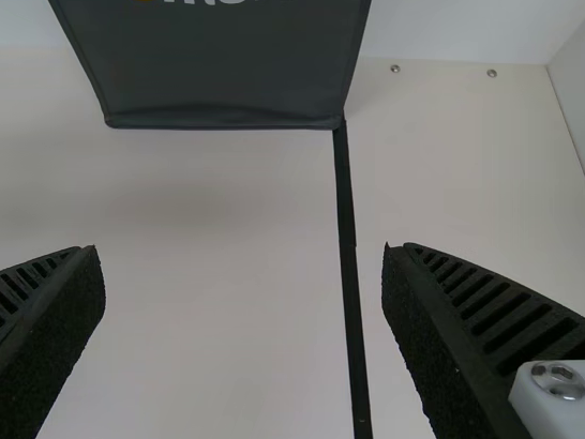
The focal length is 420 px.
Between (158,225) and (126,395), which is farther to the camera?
(158,225)

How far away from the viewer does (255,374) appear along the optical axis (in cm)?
40.3

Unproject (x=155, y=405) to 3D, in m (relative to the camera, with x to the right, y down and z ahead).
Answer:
(-0.128, 0.174, 0.382)

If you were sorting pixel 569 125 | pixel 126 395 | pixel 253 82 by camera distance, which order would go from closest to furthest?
1. pixel 126 395
2. pixel 253 82
3. pixel 569 125

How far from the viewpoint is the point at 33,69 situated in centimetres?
55.0

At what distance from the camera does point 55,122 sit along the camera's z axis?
1.688 ft

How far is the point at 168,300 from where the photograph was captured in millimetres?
428

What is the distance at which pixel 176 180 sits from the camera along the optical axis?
491 mm

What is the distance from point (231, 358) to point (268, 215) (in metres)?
0.162

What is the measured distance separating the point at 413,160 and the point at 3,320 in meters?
0.509

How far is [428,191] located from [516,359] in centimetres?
46.3

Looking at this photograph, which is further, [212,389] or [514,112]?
[514,112]

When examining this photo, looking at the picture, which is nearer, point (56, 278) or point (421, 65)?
point (56, 278)

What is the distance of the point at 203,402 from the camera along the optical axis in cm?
38.7

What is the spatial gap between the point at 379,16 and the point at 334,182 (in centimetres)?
22.9

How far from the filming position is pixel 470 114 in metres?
0.577

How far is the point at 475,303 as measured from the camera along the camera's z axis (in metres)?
0.087

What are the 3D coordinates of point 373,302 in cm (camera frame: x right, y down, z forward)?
(8.5, 8.8, 44.6)

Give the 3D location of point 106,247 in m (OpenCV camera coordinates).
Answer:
(-0.202, 0.031, 0.447)

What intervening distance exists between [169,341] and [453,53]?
0.537 metres

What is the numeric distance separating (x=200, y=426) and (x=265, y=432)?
6.0cm

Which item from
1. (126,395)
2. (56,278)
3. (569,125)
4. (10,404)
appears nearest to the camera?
(10,404)

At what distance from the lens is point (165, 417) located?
379 mm
